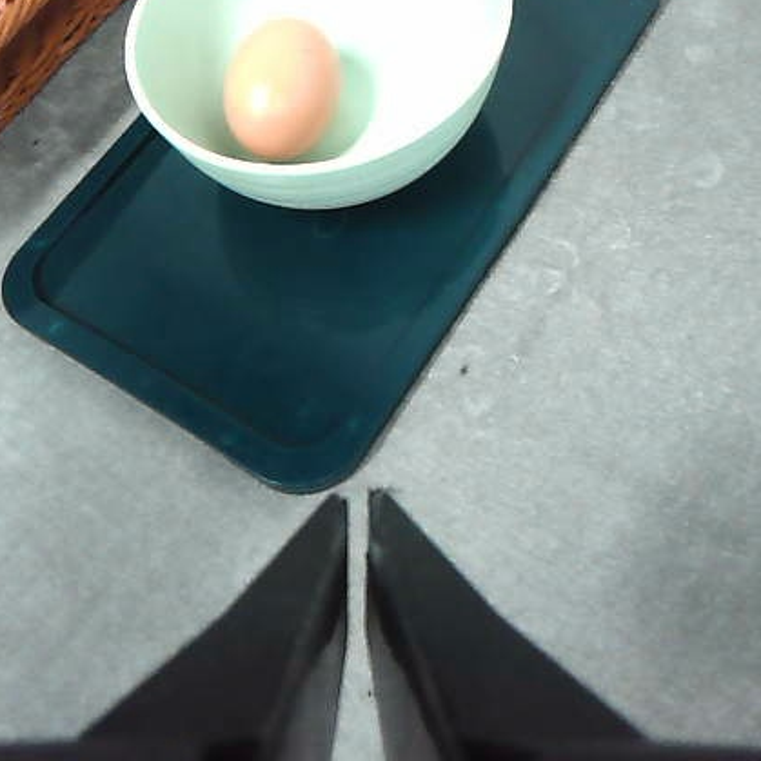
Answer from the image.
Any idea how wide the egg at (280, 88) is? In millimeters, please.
43 millimetres.
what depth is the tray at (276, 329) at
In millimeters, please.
295 millimetres.
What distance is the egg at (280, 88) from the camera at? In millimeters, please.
290 millimetres.
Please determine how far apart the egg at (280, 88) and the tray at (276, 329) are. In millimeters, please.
86 millimetres.
